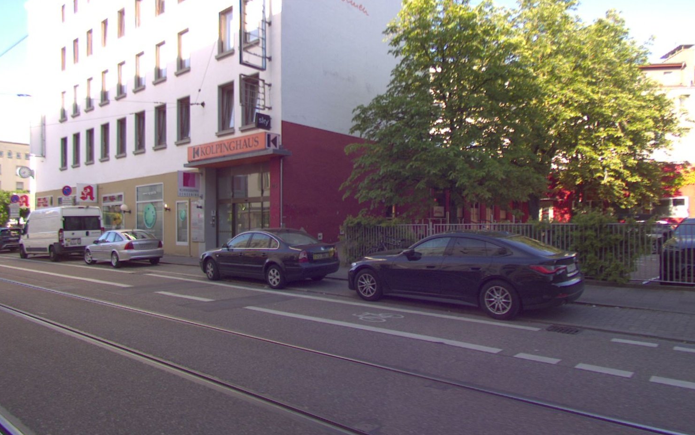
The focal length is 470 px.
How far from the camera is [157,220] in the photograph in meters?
23.2

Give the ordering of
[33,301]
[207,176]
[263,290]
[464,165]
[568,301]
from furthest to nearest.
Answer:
1. [207,176]
2. [464,165]
3. [263,290]
4. [33,301]
5. [568,301]

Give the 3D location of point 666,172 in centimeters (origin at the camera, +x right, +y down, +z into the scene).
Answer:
(2054, -279, 3097)

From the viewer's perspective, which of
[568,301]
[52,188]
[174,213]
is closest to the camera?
[568,301]

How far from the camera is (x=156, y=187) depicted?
23.4 meters

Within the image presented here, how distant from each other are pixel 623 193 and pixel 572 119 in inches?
236

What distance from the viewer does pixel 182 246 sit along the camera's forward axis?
848 inches

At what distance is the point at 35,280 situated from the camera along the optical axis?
1389 centimetres

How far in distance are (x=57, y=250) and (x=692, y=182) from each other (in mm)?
36151

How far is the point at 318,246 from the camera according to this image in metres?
12.0

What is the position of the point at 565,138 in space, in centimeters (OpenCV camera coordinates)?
(1120, -395, 2459)

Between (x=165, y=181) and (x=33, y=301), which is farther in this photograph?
(x=165, y=181)

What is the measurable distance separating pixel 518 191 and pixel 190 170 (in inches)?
545

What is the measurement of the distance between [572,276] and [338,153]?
523 inches

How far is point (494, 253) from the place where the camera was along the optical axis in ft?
26.8

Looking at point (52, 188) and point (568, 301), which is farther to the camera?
point (52, 188)

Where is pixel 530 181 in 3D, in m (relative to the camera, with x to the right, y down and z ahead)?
(6.59, -1.25, 17.15)

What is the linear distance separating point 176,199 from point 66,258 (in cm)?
589

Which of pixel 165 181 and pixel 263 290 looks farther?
pixel 165 181

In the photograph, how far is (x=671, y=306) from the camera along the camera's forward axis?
8.52 meters

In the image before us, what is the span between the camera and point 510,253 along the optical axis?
798cm

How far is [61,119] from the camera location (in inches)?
1239

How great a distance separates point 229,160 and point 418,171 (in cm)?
760
